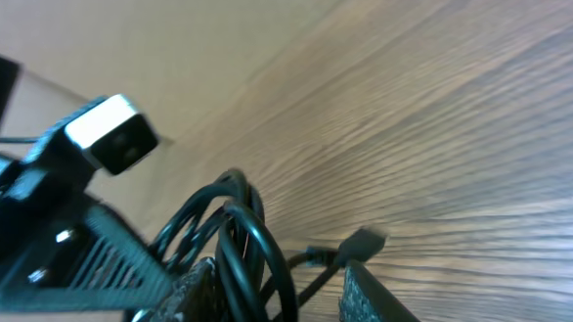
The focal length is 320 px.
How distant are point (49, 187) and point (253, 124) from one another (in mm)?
429

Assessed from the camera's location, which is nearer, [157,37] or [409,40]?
[409,40]

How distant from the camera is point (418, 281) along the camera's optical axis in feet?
0.75

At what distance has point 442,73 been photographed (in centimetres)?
28.7

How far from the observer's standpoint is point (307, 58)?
0.52 meters

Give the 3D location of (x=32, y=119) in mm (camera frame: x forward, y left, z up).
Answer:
(855, 688, 112)

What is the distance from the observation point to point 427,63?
307 mm

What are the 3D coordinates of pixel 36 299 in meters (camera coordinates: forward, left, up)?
(0.153, 0.121, -0.067)

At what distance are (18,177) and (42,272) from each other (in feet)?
0.16

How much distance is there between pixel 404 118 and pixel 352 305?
0.26m

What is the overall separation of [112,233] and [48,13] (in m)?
0.69

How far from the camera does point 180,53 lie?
2.197 ft

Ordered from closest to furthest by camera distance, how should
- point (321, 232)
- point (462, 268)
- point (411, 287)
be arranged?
point (462, 268) → point (411, 287) → point (321, 232)

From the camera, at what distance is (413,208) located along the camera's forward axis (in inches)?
10.11

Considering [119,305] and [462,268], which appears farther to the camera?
[462,268]

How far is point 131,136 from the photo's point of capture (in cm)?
21.1

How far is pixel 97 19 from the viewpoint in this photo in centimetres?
62.5

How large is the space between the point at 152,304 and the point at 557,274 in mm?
218

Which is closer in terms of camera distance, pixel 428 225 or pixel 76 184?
pixel 76 184

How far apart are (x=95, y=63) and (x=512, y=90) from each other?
0.82m

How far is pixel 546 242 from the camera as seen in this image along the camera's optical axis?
18.1 cm

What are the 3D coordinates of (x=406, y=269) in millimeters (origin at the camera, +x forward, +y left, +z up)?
(241, -91, -83)

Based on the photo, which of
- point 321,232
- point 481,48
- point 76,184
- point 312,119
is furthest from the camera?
point 312,119
